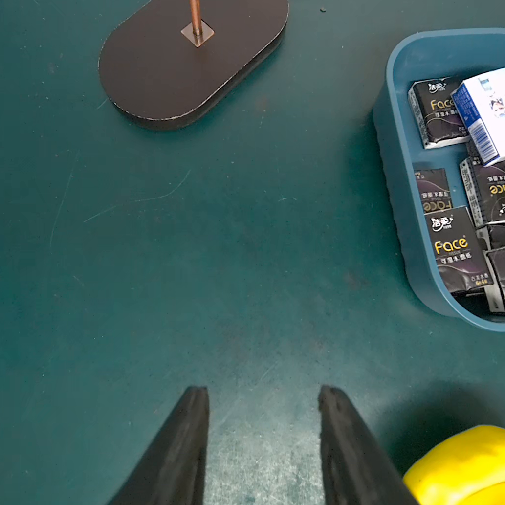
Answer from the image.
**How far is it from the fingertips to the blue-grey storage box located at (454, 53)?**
339 millimetres

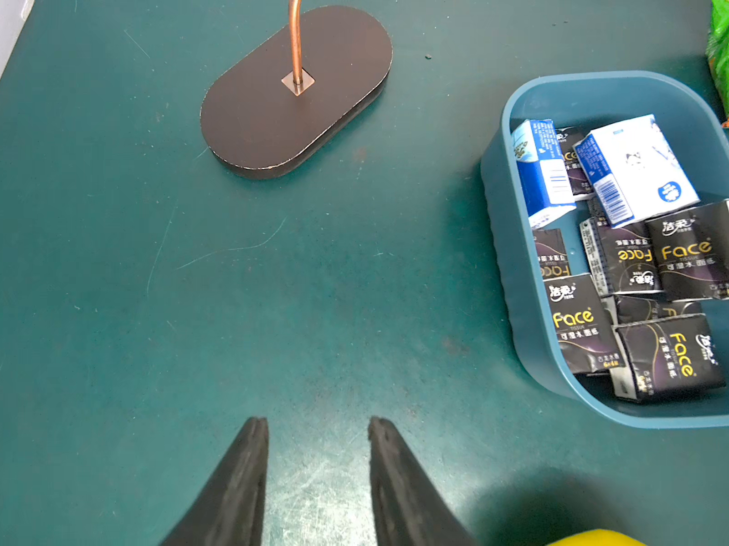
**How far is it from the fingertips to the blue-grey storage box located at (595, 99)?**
332 millimetres

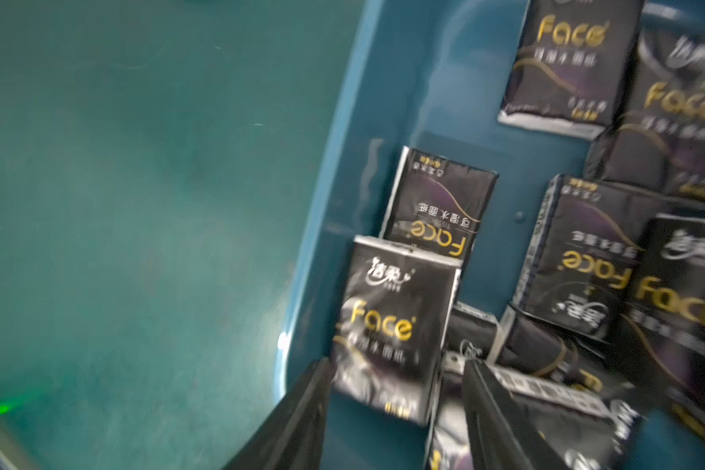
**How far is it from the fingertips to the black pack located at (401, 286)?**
32 millimetres

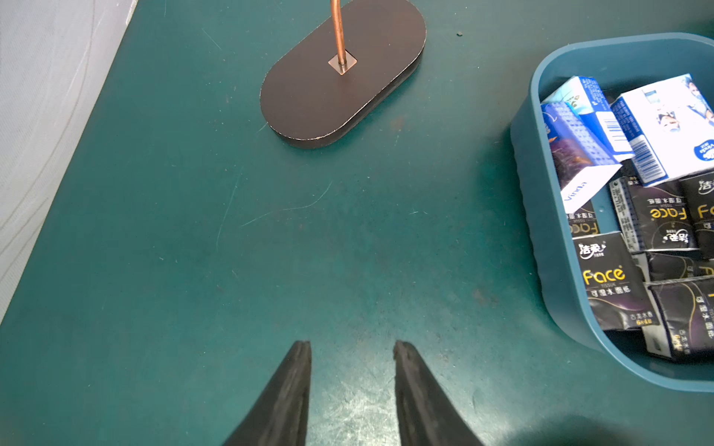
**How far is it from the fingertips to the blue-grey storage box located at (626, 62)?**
321 millimetres

